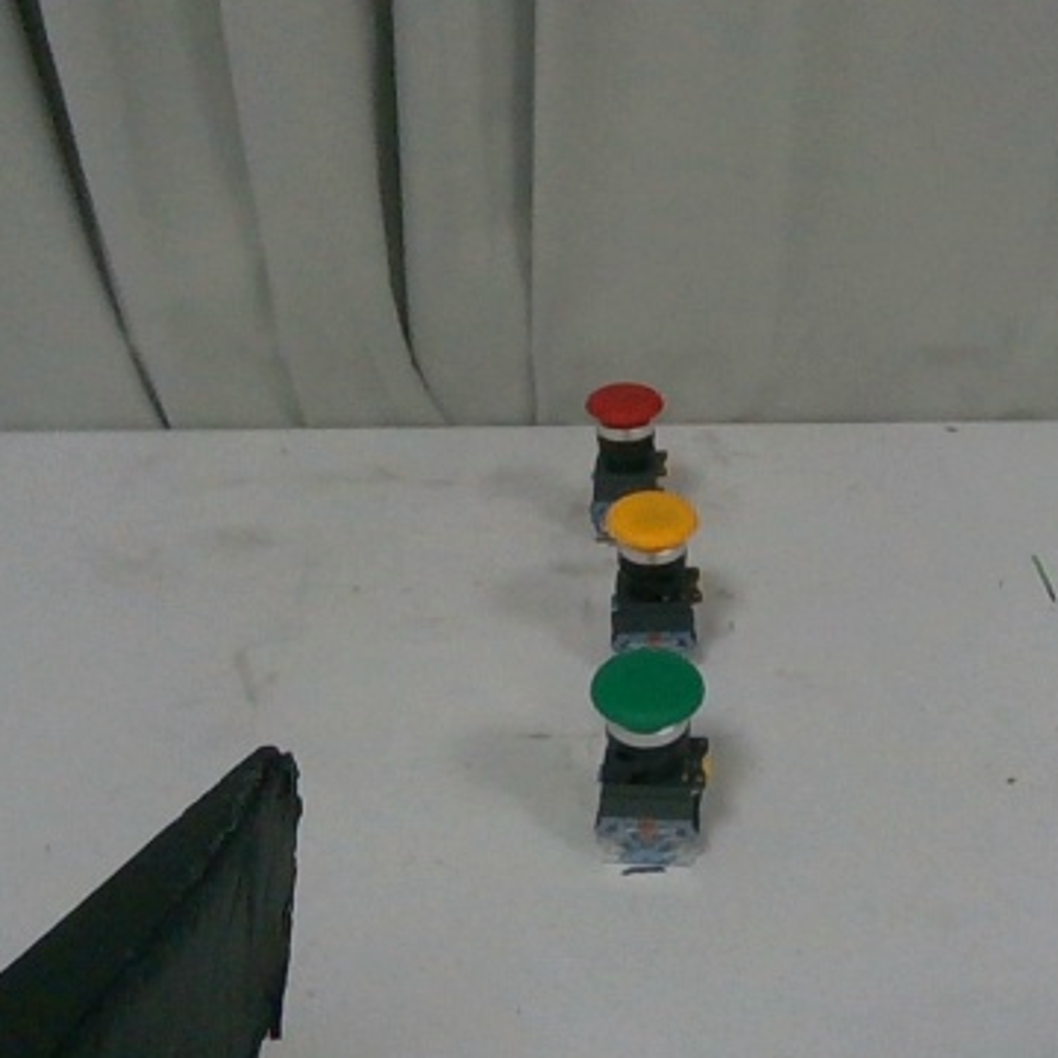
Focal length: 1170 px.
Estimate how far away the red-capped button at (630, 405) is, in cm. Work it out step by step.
Real size: about 3.7 cm
Edges: (586, 405), (662, 405)
Apparent size = 662 - 586 = 76 px
Distance = focal length * real size / apparent size = 1170 * 3.7 / 76 = 57.0 cm
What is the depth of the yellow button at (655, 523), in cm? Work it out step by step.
Real size: about 3.6 cm
Edges: (606, 523), (695, 523)
Apparent size = 695 - 606 = 89 px
Distance = focal length * real size / apparent size = 1170 * 3.6 / 89 = 47.3 cm
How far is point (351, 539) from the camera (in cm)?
60.7
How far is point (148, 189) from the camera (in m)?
0.610
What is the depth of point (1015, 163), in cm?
59.5
